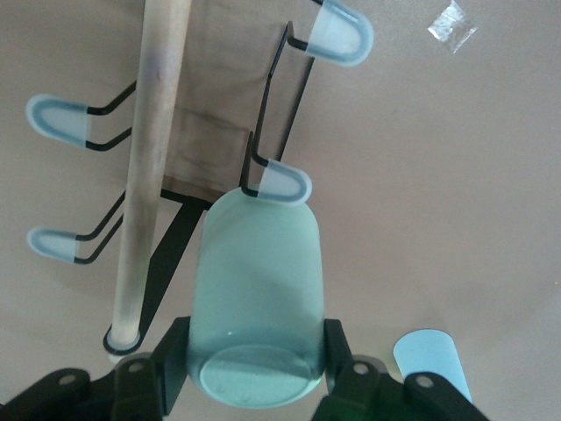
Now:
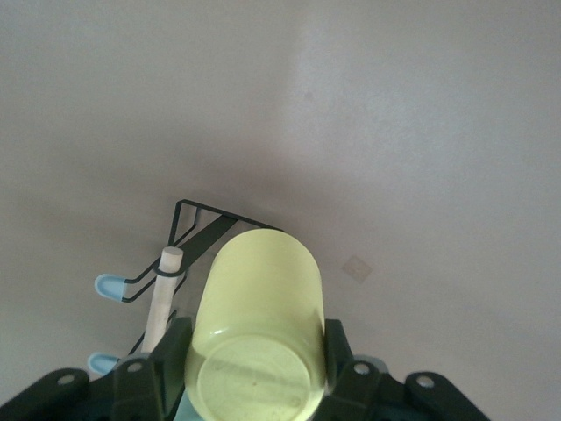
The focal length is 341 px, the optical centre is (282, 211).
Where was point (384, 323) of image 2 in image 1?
[471, 118]
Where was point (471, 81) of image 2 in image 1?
out of view
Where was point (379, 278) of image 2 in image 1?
[481, 44]
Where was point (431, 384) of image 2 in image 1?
on the gripper
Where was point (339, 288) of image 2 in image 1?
[418, 64]
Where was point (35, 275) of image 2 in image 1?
out of view
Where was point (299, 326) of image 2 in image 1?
moved
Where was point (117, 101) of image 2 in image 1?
out of view
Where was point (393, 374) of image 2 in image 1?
[465, 190]
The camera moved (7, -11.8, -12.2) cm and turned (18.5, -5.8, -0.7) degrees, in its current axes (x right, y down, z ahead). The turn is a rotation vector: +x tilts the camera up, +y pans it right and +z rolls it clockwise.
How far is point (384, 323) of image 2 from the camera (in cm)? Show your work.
Match in image 1: (471, 118)
Lens distortion: small
Corrected for the turn = (471, 118) rotated by (-18.5, 5.8, 0.7) degrees = (512, 231)
Parallax in x = 512 - 384 = 128 px
Pixels from centre = 512 - 282 = 230 px
Depth = (focal length · move right - pixels from centre · move ahead) / parallax = (341 · 7 - 230 · (-12.2)) / 128 = (2387 - (-2806)) / 128 = 5193 / 128 = 40.6 cm
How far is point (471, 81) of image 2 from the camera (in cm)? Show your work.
Match in image 1: out of view, so can't triangulate
Depth by eye ≈ 33.7 cm
